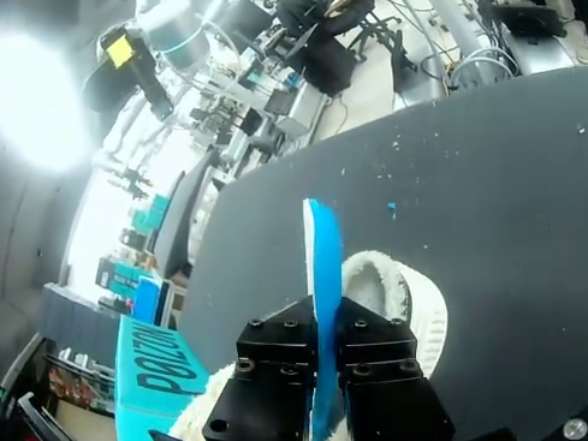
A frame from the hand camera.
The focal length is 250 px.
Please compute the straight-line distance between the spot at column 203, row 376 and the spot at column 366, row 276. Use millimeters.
348
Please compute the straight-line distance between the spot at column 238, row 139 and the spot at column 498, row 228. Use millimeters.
3323
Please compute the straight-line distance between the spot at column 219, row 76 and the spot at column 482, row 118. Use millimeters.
2132
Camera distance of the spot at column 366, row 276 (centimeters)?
14.6
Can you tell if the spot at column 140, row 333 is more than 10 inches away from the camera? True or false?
True.
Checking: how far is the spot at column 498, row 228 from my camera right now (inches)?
4.8
